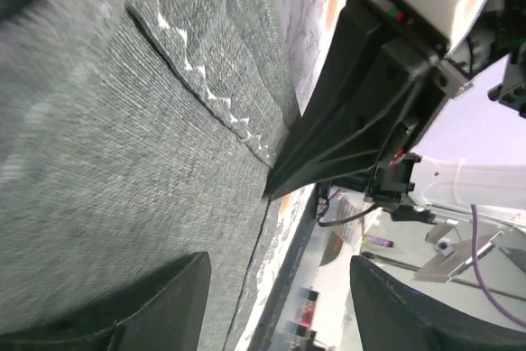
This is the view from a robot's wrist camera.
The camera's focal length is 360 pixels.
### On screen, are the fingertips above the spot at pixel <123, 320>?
yes

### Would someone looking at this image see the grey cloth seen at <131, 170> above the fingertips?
yes

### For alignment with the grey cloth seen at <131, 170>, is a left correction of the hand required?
yes

